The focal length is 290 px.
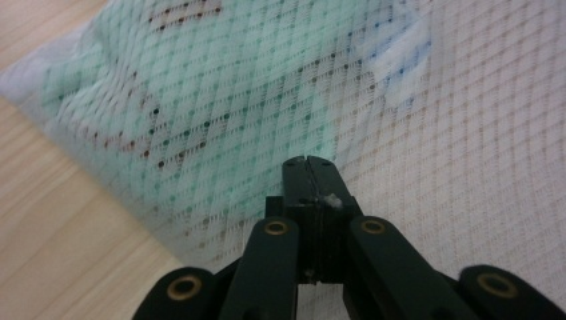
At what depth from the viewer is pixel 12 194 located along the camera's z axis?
12.2 cm

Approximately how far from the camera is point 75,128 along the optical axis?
13.0 centimetres

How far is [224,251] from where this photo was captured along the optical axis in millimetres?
93

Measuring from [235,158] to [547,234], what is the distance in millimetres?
122

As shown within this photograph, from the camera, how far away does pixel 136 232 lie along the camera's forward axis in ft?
0.374

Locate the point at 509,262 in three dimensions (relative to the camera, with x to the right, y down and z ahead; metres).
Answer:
(0.084, 0.038, 0.106)

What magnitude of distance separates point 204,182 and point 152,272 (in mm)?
40

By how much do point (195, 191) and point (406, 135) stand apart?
93 mm

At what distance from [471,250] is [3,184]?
19.4cm

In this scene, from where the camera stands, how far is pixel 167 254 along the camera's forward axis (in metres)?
0.101

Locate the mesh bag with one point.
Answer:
(402, 134)

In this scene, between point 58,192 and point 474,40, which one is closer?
point 58,192

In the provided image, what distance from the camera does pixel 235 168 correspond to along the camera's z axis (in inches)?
4.27

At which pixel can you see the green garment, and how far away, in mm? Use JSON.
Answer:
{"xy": [220, 100], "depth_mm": 119}

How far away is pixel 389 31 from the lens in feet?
0.479

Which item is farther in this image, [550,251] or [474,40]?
[474,40]

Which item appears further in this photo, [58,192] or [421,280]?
[58,192]

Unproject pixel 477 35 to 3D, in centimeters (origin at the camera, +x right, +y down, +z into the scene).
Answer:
(9.9, -6.4, 14.7)

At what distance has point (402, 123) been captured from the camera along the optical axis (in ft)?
0.434
